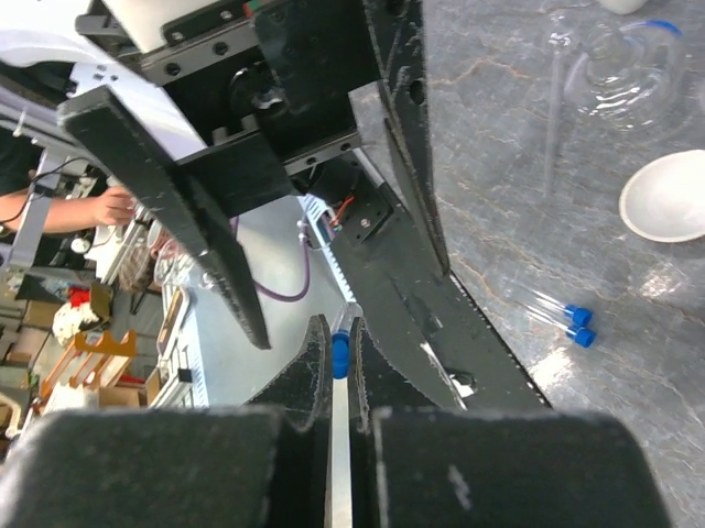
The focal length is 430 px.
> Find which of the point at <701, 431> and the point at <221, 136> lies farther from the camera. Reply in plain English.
The more distant is the point at <701, 431>.
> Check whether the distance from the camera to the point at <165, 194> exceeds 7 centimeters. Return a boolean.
true
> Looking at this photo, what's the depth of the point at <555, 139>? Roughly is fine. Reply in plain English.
It's about 39 centimeters away.
